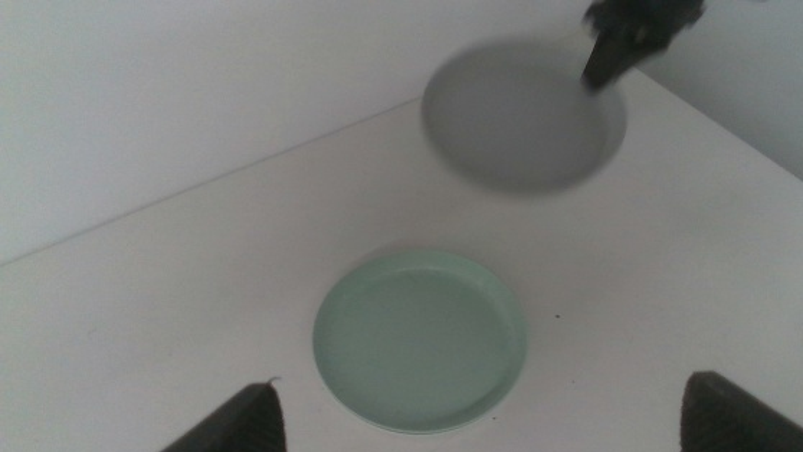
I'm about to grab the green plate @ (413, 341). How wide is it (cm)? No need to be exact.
18
